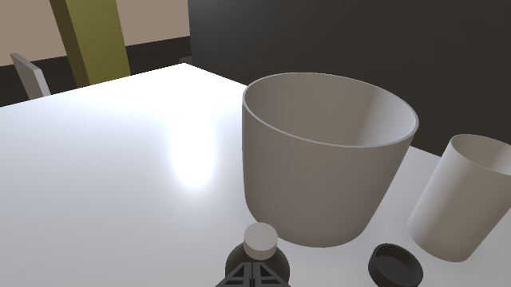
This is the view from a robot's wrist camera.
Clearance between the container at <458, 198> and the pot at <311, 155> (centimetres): 4.9 cm
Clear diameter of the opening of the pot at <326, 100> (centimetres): 24.5 cm
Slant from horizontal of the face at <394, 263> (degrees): 1 deg
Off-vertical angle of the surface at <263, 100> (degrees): 1 deg
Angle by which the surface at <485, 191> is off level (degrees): 90 deg
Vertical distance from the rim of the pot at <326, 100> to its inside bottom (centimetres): 19.1 cm
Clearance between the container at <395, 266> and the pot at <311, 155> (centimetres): 3.3 cm
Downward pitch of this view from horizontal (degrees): 33 deg
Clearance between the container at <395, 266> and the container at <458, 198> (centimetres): 4.9 cm
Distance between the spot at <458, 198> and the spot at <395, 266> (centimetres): 12.9 cm
